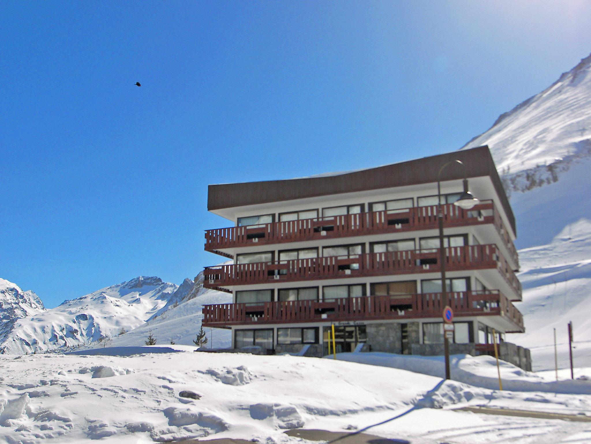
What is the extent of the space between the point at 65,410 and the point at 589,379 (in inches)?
775

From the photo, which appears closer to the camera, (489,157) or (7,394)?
(7,394)

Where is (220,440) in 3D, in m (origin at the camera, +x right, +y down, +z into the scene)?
(-1.23, 3.59, 9.62)

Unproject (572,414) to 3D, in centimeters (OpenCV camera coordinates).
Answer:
(690, 478, 1455)

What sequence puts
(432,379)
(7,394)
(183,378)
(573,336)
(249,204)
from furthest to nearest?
(573,336) > (249,204) > (432,379) > (183,378) > (7,394)

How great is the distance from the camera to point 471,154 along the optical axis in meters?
32.3

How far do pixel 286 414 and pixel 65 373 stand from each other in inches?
185

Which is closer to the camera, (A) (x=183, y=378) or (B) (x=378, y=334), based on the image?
(A) (x=183, y=378)

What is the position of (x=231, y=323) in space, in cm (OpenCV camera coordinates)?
(-409, 647, 3738)

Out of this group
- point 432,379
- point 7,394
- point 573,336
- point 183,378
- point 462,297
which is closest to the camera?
point 7,394

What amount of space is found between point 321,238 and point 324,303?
13.0ft

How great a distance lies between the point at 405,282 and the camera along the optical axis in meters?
34.4

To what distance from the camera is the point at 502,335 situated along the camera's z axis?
146ft

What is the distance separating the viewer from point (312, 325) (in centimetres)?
3591

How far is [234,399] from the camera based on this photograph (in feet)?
38.9

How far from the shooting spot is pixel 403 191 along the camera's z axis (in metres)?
35.2

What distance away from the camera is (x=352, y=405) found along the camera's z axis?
527 inches

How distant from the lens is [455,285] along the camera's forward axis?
108ft

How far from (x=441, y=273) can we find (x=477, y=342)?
12947mm

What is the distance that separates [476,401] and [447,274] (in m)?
16.5

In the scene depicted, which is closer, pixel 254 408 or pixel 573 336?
pixel 254 408

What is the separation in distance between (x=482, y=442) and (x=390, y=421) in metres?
2.45

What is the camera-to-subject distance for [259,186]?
3912 centimetres
